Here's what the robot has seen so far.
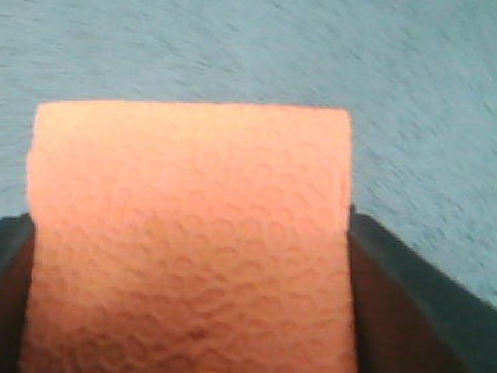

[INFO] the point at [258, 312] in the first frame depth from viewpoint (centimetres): 11
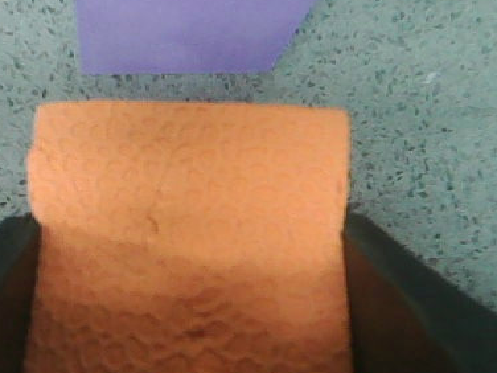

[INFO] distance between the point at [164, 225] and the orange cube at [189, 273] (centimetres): 1
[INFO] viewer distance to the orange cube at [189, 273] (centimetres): 11
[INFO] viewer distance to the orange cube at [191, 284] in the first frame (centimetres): 11
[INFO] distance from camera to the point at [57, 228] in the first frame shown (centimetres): 11
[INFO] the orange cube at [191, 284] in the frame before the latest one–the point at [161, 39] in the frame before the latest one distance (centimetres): 29
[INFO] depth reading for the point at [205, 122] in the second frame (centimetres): 12
